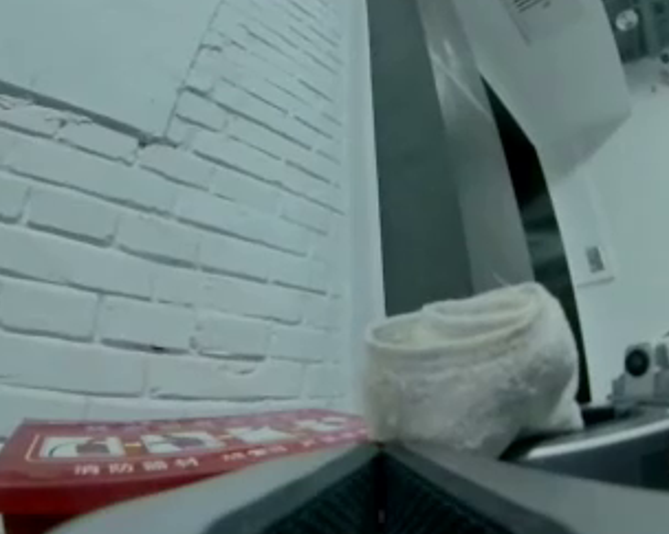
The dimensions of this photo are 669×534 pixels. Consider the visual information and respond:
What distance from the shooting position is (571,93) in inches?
82.08

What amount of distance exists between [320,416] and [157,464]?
24.0 cm

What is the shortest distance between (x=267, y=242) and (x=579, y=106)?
9.731ft

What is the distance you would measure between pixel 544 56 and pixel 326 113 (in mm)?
2125

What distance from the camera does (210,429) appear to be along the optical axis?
30.9cm

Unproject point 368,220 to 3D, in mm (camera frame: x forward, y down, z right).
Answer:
(719, -102, 74)

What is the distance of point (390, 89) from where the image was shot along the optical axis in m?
0.809

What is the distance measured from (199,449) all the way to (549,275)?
288.6cm

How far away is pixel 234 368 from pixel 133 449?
0.250 meters

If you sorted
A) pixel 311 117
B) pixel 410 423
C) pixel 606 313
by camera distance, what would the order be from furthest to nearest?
pixel 606 313 > pixel 311 117 > pixel 410 423

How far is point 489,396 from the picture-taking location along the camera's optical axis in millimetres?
100

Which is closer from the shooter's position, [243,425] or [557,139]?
[243,425]

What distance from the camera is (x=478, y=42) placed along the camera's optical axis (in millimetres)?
1856

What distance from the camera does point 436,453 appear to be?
96 millimetres

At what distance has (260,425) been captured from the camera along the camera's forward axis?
13.46 inches

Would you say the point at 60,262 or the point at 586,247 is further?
the point at 586,247

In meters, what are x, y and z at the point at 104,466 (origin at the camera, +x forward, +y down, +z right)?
(0.171, 0.126, -0.150)

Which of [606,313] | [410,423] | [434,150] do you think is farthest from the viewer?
[606,313]

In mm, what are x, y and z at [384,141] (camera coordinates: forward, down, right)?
(780, -308, 118)

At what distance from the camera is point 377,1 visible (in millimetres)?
993

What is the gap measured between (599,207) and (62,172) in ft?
10.487

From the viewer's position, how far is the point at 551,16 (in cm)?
153.7

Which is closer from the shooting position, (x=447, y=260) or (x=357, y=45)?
(x=447, y=260)
